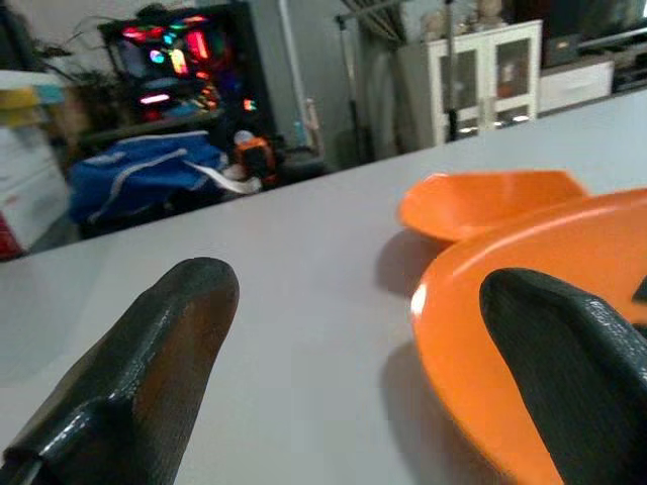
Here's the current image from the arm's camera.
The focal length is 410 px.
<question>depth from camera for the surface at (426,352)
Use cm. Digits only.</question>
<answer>21.3</answer>
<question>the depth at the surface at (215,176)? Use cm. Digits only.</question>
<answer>85.0</answer>
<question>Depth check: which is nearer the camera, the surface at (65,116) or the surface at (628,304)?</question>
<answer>surface at (628,304)</answer>
